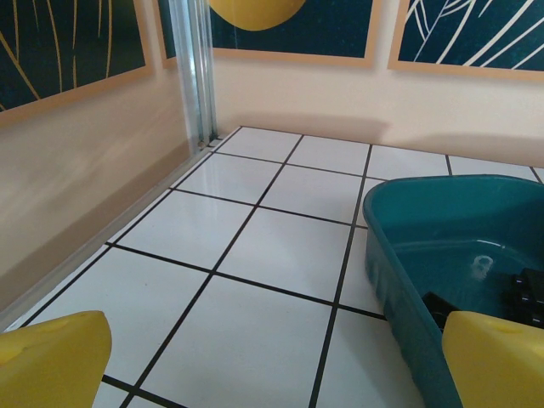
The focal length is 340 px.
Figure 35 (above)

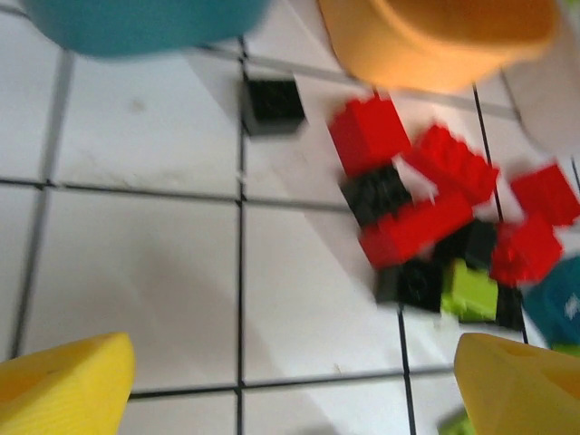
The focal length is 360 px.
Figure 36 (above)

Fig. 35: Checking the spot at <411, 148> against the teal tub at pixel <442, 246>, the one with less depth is the teal tub at pixel <442, 246>.
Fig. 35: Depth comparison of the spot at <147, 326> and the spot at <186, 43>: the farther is the spot at <186, 43>.
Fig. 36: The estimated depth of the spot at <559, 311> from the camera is 23 cm.
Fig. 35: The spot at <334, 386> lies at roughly 20 cm from the camera.
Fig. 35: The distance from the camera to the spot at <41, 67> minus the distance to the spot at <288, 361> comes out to 8 cm.
